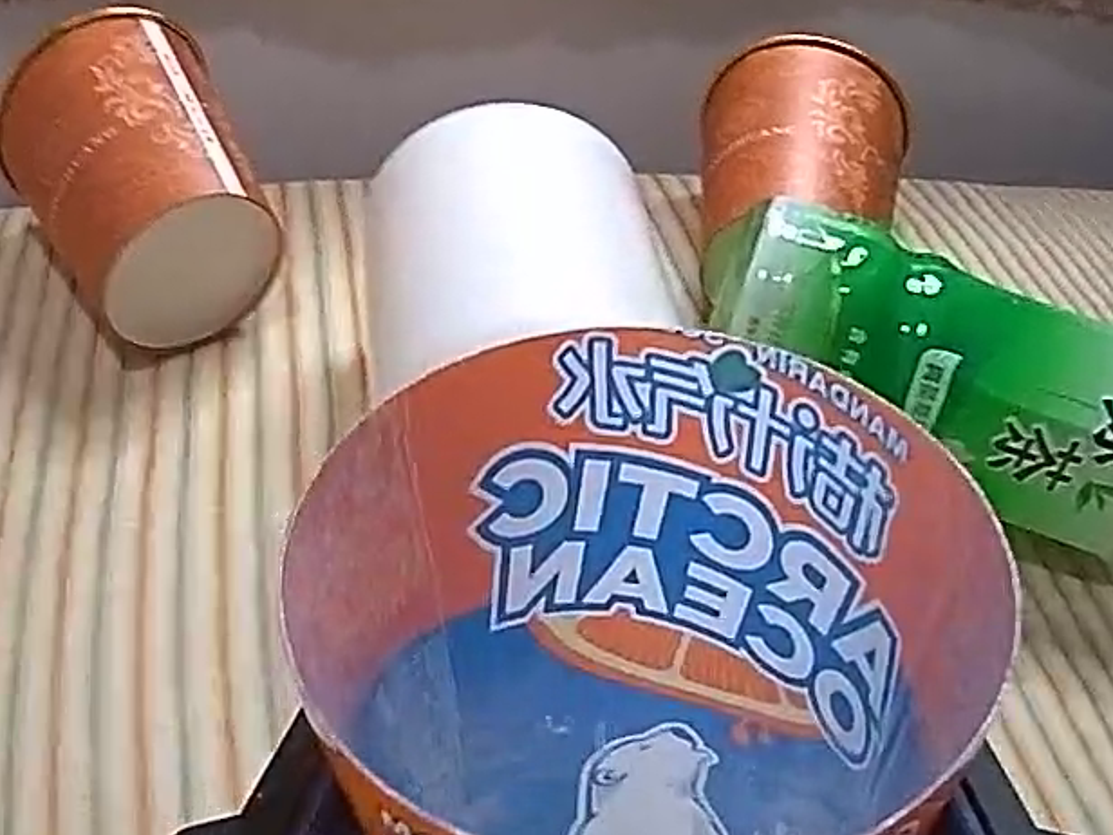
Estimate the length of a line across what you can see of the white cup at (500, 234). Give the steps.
Real size ≈ 6.5 cm
Opposite edges: (366, 267), (641, 200)
Size in the image = √((641 − 366)² + (267 − 200)²) = 283 px
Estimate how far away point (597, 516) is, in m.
0.127
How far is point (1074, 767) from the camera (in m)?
0.233
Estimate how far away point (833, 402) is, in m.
0.116
